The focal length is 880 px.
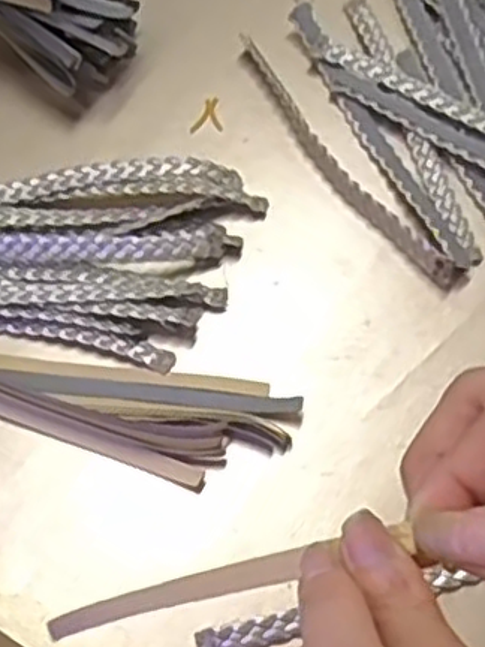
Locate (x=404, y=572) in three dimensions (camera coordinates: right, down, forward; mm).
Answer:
(36, 55, 191)

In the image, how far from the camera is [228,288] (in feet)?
1.478

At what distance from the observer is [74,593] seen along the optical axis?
0.366 m

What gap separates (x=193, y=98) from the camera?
20.39 inches

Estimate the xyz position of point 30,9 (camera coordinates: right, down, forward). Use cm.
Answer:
(-11.4, -16.6, 49.0)

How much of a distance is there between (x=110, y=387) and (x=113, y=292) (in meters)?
0.048

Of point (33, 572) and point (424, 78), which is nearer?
point (33, 572)

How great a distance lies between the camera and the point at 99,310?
1.400ft

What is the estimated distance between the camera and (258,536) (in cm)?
38.1

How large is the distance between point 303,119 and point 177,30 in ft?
0.344

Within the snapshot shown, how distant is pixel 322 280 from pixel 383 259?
35 millimetres

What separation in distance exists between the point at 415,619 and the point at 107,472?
23.6 centimetres

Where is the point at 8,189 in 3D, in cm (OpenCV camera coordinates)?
(-12.4, -7.0, 47.1)

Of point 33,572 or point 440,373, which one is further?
point 440,373

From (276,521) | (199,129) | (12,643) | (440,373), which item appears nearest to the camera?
(12,643)

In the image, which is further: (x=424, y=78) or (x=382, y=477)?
(x=424, y=78)

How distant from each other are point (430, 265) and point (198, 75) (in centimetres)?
18.2

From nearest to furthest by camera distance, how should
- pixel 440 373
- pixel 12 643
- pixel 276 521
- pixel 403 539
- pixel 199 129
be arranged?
pixel 403 539, pixel 12 643, pixel 276 521, pixel 440 373, pixel 199 129

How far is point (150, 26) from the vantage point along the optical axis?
54.1 cm

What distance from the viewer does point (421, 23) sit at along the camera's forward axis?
53.5 cm

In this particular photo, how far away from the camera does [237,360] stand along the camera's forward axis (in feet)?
1.401

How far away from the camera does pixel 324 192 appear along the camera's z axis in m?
0.486

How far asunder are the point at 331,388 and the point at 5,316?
0.163m
